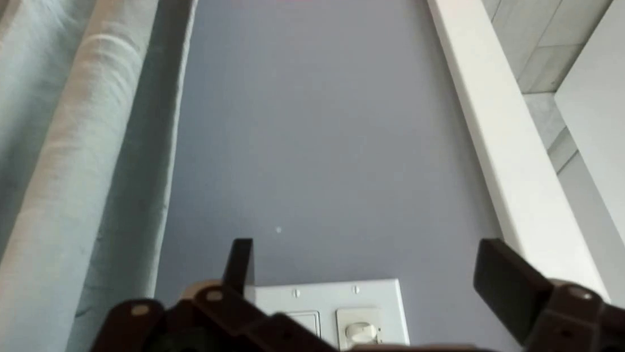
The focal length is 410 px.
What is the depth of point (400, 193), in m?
0.359
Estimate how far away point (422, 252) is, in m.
0.332
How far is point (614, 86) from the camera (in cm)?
122.8
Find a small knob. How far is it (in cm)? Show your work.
Position in the image: (361, 333)
Endpoints: (345, 333), (377, 333)
Apparent size = 377 - 345 = 32 px
Physical size ≈ 2.2 cm
Distance = focal length × physical size / apparent size = 410 × 2.2 / 32 = 28.2 cm
